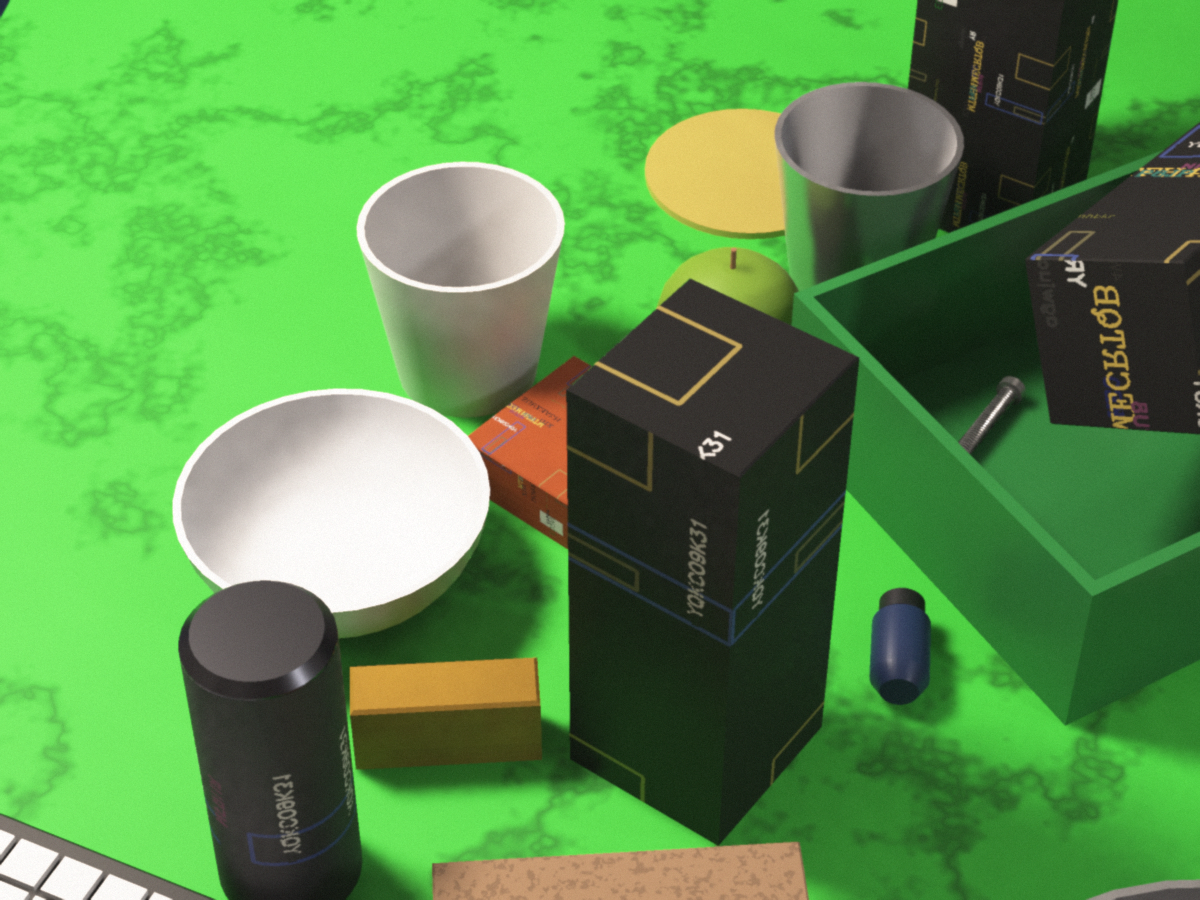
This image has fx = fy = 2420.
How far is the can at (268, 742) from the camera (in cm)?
82.2
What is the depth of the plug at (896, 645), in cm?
94.3
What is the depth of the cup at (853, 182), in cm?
107.2
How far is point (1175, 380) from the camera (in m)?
0.935
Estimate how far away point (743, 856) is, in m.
0.830
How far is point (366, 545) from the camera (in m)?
1.013
